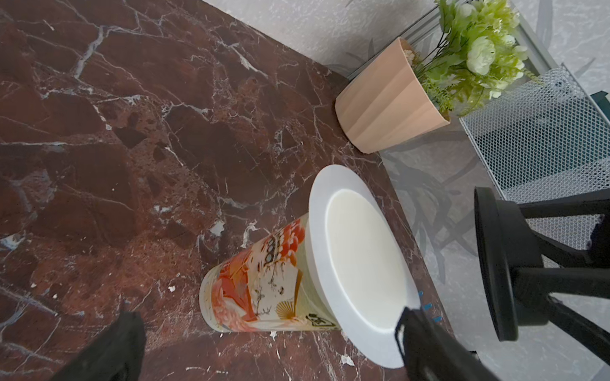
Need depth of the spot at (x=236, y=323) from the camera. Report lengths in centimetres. roughly 24.6 cm
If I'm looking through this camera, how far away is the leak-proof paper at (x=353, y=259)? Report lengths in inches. roughly 7.2 in
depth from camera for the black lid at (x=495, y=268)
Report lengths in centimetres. roughly 18.6 cm
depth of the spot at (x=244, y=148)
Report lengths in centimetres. roughly 39.7 cm
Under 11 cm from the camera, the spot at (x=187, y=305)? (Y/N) N
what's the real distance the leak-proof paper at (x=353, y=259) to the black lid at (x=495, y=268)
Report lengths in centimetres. roughly 8.2 cm
